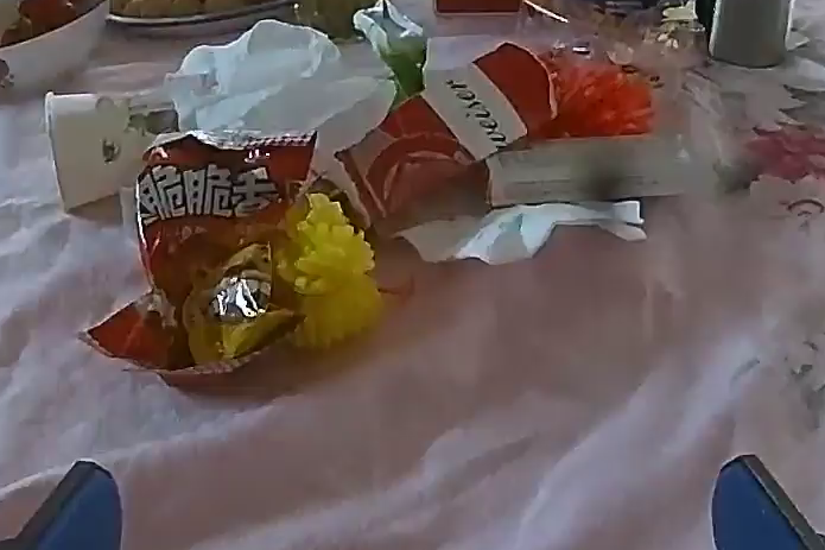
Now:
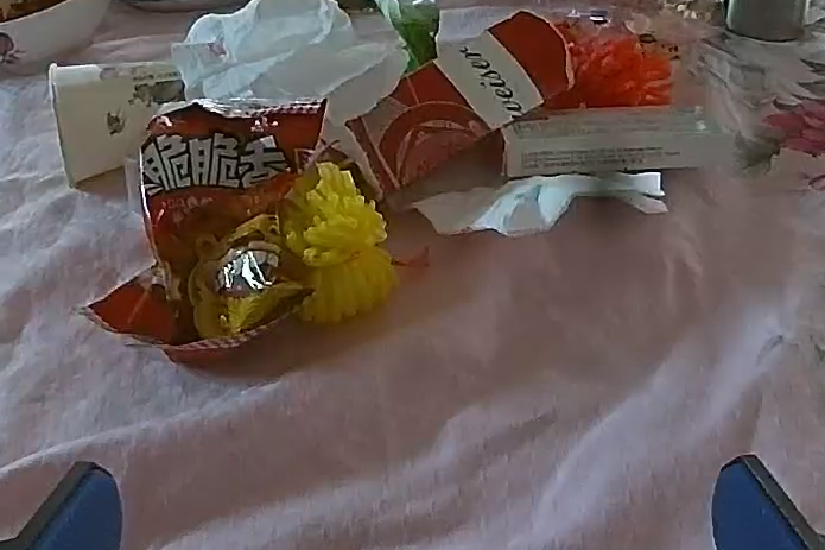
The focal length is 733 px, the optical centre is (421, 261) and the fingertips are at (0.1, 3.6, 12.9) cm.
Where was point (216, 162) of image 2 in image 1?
[210, 192]
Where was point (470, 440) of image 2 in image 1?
[453, 461]
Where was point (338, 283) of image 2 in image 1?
[328, 310]
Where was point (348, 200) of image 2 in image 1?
[337, 230]
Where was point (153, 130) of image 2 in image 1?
[149, 160]
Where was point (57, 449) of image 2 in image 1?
[56, 470]
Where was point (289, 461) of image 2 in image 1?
[280, 482]
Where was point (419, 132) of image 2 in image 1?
[406, 163]
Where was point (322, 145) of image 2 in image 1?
[312, 176]
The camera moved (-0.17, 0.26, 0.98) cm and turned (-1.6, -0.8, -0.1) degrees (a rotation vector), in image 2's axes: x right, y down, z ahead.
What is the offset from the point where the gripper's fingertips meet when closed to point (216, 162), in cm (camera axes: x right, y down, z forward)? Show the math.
Same point in image 1: (210, 192)
Lens distortion: small
Without the rotation = (210, 192) rotated by (1.6, 0.8, 0.1) degrees = (221, 171)
Shift in y = 171 − 162 = 9 px, too small to triangulate
Estimated depth ≈ 26.4 cm
Right of the camera ≈ -7.7 cm
Down from the camera ≈ -3.7 cm
From the fingertips = (right, down, depth) − fingertips = (-7.7, -3.7, 26.4) − (0.1, 3.6, 12.9) = (-7.8, -7.3, 13.5) cm
Would closing now pinch that exact spot? no
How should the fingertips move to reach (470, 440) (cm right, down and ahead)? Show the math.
Same point in image 1: (453, 461)
Lens distortion: small
Without the rotation = (453, 461) rotated by (1.6, 0.8, 0.1) degrees = (463, 439)
Shift in x = 463 − 470 = -7 px, too small to triangulate
Estimated depth ≈ 22.1 cm
Right of the camera = (x − centre x) × depth ÷ focal length = (470 − 421) × 22.1 ÷ 733 = 1.5 cm
Down from the camera = (y − centre y) × depth ÷ focal length = (440 − 261) × 22.1 ÷ 733 = 5.4 cm
From the fingertips = (right, down, depth) − fingertips = (1.5, 5.4, 22.1) − (0.1, 3.6, 12.9) = (1.4, 1.8, 9.2) cm
Would closing now pinch that exact spot? no
